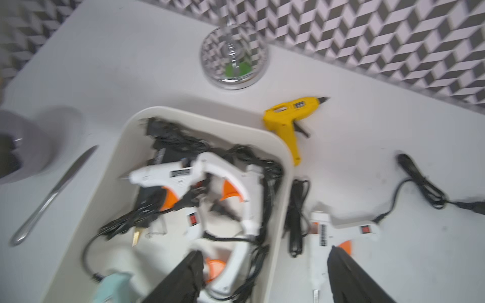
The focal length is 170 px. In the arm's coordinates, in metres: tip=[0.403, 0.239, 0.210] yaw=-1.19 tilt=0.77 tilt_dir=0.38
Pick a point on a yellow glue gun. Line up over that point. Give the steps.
Yellow glue gun: pixel (289, 118)
Where the gripper would land: (252, 229)
Gap right in the image ≈ 0.069 m
Gap up in the image ≈ 0.181 m
Image right, in the arm's axes = (cos(yaw), sin(yaw)) = (cos(-1.19), sin(-1.19)) = (0.372, -0.928)
Image up, in the arm's axes = (-sin(yaw), cos(yaw)) = (0.928, 0.372)
Move = gap right * image right + gap up * image up = 0.069 * (0.372, -0.928) + 0.181 * (0.928, 0.372) = (0.194, 0.003) m
New position = tip + move = (0.403, 0.239) + (0.194, 0.003) = (0.597, 0.242) m
Length of the move = sqrt(0.194^2 + 0.003^2) = 0.194 m
Lined up already (within 0.02 m)? 0.194 >= 0.02, so no
